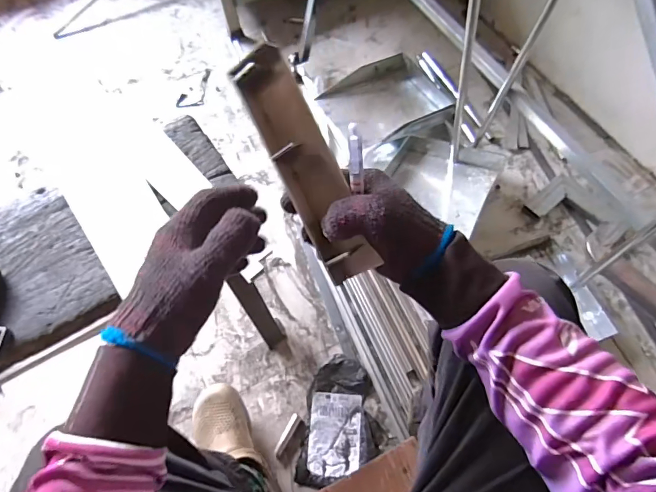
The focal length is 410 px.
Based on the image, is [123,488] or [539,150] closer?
[123,488]

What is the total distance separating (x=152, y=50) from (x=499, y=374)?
1.416 metres

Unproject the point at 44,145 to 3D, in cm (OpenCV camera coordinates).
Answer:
(-79.4, -28.2, 115.5)

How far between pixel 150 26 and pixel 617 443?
5.213 ft

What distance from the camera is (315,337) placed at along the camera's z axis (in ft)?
2.945

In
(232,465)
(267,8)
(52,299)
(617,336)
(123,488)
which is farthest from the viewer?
(267,8)

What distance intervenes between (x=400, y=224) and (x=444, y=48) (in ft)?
3.898

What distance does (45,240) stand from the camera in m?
0.573

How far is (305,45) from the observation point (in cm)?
113.9

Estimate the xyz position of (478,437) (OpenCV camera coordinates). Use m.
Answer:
(0.142, 0.182, 0.390)

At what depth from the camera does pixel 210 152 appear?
2.089ft

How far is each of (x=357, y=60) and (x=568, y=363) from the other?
1.173 metres

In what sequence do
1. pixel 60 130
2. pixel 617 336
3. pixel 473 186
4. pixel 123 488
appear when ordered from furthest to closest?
pixel 60 130, pixel 473 186, pixel 617 336, pixel 123 488

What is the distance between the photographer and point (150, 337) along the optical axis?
286 millimetres

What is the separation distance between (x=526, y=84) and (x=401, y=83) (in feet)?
1.222

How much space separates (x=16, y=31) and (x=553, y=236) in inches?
69.48

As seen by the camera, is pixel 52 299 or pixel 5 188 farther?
pixel 5 188

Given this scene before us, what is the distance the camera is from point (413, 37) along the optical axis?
1346 mm

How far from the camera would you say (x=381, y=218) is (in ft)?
1.041

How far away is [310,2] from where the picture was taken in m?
1.075

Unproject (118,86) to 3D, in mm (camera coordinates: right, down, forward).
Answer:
(-635, -483, 1248)

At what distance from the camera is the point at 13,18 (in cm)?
139.3

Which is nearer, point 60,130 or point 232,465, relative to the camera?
point 232,465
